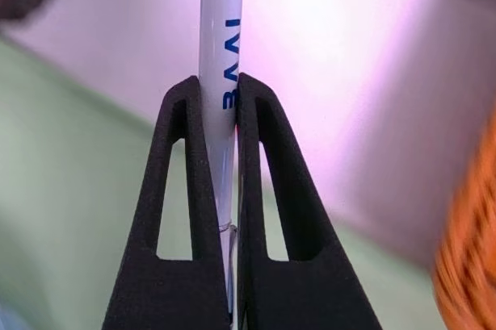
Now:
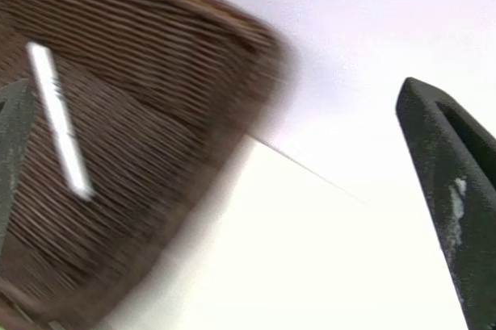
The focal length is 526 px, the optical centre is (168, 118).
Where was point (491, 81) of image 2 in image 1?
out of view
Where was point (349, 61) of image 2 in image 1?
out of view
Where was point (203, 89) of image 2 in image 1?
out of view
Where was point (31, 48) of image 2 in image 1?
out of view
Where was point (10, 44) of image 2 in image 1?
out of view
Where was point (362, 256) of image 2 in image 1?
out of view
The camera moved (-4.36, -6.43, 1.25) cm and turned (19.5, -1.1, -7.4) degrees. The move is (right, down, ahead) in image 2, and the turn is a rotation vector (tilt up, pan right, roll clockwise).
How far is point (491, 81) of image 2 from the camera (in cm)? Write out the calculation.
In image 1: out of view, so can't triangulate
Depth ~ 22.9 cm
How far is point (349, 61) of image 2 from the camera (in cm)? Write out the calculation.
In image 1: out of view, so can't triangulate
Depth ~ 27.3 cm
